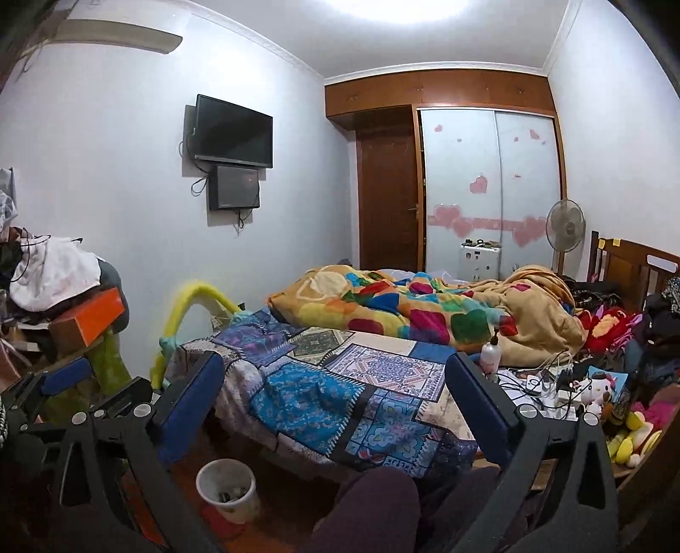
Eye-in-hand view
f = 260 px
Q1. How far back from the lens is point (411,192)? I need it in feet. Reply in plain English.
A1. 9.7 feet or so.

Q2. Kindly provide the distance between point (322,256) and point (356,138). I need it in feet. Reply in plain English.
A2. 5.6 feet or so.

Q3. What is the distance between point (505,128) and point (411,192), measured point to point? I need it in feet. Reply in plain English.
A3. Around 4.6 feet.

